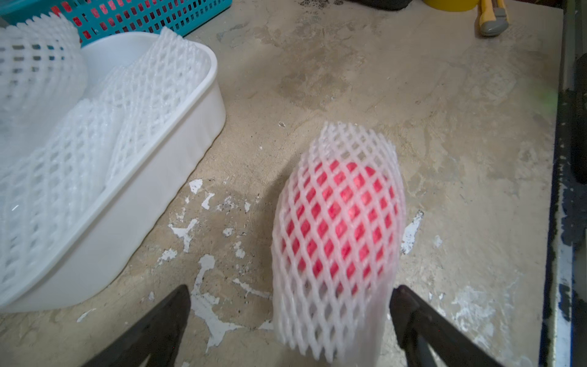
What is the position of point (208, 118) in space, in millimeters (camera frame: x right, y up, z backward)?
(-80, 56, -197)

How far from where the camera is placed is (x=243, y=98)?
26.4 cm

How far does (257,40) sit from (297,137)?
8.12 inches

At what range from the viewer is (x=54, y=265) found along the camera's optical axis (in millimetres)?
115

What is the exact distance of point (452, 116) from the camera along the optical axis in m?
0.23

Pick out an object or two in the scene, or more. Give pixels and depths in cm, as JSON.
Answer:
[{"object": "sixth apple", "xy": [349, 211], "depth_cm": 10.4}, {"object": "table", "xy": [381, 79], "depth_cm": 26.8}, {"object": "tray", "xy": [178, 178], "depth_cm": 18.6}]

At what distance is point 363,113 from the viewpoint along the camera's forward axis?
0.24 m

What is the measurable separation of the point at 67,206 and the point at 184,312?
0.12 meters

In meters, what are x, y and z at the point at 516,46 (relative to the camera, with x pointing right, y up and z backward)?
(0.315, 0.177, -0.288)

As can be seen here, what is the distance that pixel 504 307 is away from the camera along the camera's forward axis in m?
0.14

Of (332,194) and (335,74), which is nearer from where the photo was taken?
(332,194)

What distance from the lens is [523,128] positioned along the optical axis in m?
0.22

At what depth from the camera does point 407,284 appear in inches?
6.03

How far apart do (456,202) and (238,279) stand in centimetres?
19.6

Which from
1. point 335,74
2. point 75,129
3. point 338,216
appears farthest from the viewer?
point 335,74

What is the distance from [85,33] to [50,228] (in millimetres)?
239

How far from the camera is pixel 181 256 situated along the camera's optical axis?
172mm

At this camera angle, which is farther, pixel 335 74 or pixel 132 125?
pixel 335 74
